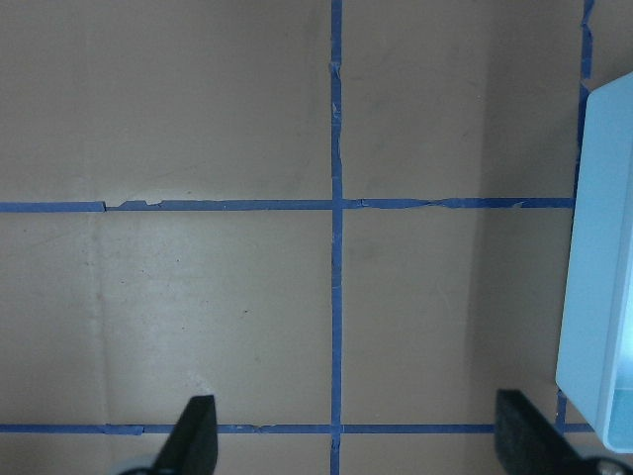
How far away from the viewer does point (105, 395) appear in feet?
1.593

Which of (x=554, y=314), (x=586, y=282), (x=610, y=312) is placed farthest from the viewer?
(x=554, y=314)

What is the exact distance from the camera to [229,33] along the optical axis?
43.0 centimetres

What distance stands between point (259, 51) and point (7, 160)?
270mm

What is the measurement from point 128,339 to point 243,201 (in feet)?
0.621

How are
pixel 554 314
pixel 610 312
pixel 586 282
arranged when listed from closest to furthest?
pixel 610 312 < pixel 586 282 < pixel 554 314

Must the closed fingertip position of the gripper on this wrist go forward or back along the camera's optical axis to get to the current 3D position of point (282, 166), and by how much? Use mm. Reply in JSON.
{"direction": "forward", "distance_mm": 287}

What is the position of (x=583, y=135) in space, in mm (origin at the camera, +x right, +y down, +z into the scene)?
(253, -98, 440)

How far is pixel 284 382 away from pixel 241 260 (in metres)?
0.136

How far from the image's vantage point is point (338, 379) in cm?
47.9

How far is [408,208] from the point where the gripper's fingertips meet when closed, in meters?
0.314

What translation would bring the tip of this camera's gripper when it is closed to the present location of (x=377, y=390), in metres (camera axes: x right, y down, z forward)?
(0.050, 0.102, 0.320)

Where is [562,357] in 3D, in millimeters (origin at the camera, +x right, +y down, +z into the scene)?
(244, 120, 459)

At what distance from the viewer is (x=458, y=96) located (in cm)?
43.6

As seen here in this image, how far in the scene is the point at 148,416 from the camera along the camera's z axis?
488mm

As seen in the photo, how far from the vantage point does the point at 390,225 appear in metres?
0.455

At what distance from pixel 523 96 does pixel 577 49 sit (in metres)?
0.064

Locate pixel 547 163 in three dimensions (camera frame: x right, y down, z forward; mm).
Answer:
(221, -71, 444)

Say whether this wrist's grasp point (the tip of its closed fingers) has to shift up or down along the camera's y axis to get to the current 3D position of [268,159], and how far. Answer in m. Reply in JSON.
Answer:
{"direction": "up", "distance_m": 0.133}

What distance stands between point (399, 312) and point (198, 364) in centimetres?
21.5

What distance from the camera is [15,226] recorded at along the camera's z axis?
459 millimetres

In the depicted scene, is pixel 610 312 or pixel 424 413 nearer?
pixel 610 312

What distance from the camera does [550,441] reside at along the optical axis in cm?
11.3

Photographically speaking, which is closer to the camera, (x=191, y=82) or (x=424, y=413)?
(x=191, y=82)

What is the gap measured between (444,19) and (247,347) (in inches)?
14.65

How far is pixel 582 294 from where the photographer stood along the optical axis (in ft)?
1.400
